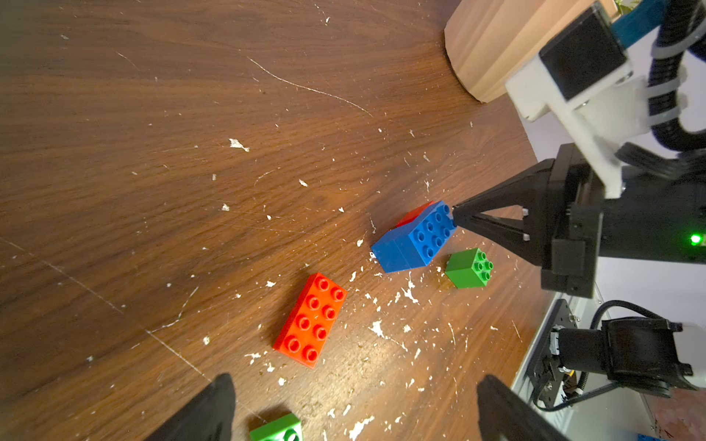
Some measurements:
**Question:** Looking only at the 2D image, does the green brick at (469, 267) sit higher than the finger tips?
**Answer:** Yes

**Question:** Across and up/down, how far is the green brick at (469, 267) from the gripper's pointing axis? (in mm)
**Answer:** 134 mm right, then 74 mm down

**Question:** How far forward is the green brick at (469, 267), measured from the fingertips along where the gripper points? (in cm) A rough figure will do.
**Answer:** Approx. 18 cm

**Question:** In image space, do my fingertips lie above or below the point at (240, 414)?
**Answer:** Above

